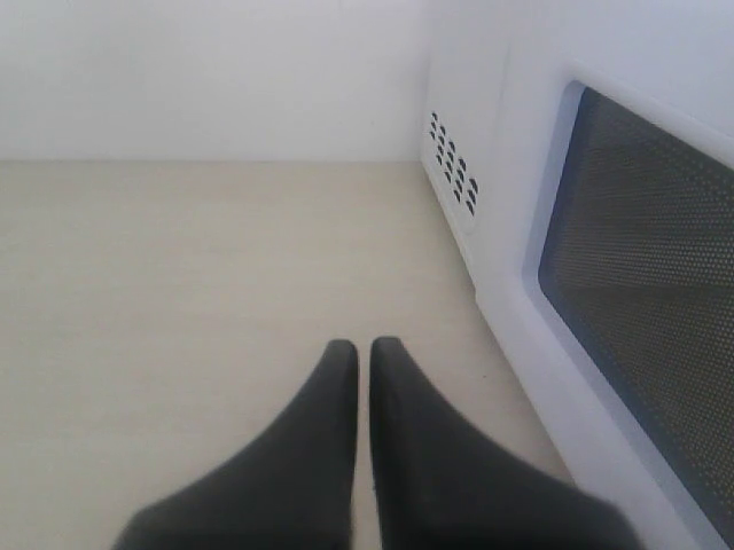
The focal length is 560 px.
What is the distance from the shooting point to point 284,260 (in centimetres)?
49.1

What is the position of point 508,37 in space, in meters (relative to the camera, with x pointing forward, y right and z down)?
(0.381, 0.096, -0.142)

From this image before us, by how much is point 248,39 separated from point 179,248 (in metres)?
0.235

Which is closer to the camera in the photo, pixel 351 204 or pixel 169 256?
pixel 169 256

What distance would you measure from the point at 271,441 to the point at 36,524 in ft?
0.900

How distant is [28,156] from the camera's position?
629 millimetres

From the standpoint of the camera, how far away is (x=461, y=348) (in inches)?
15.90

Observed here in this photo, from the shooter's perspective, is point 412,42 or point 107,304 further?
point 412,42

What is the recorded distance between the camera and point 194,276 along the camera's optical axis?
464mm

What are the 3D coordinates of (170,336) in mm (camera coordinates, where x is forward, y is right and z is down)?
(400, -137, 61)

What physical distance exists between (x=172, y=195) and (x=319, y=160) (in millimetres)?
175

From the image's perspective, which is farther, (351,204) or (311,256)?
(351,204)

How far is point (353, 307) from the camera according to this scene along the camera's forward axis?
439 millimetres

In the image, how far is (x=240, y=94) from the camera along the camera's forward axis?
616 millimetres

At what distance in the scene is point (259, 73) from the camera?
60.5cm

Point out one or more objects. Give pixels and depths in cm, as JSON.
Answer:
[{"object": "white wall", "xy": [207, 69], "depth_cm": 59.7}]

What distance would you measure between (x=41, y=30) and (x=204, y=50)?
15.4 cm

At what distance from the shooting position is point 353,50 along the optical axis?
0.603 metres
